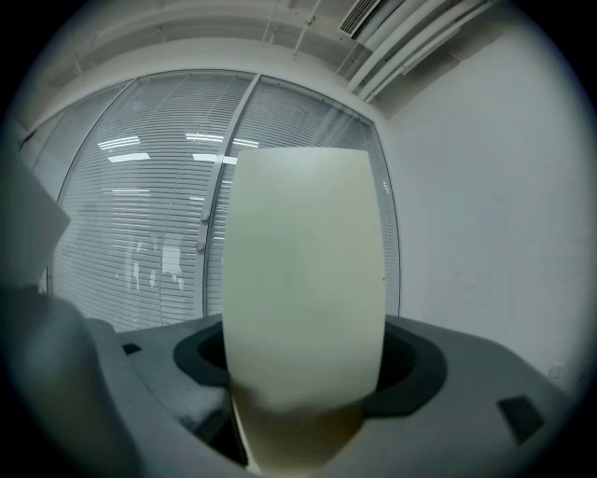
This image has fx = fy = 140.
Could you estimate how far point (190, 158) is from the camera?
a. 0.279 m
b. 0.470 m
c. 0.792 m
b
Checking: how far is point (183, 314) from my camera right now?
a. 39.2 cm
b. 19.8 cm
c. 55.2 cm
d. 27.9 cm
a
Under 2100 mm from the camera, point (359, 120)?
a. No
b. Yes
b
